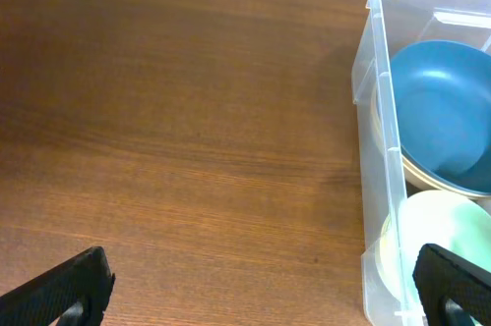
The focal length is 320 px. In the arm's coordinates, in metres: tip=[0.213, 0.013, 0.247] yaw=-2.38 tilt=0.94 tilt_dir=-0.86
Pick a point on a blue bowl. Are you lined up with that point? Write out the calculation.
Blue bowl: at (474, 126)
Going straight down, the gripper lands at: (247, 301)
Offset right in the picture ≈ 0.290 m
Offset up in the picture ≈ 0.208 m
Picture right, in the arm's axes = (cos(yaw), sin(yaw)) = (cos(-2.38), sin(-2.38)) = (-0.724, -0.690)
Picture up, in the arm's axes = (-sin(yaw), cos(yaw)) = (0.690, -0.724)
Move = offset right × picture right + offset up × picture up = 0.290 × (-0.724, -0.690) + 0.208 × (0.690, -0.724) = (-0.066, -0.351) m
Target = tip + move = (0.213, 0.013) + (-0.066, -0.351) = (0.147, -0.338) m
Distance to move = √((-0.066)² + (-0.351)²) = 0.357 m
Lined up (within 0.02 m)? 0.357 ≥ 0.02, so no
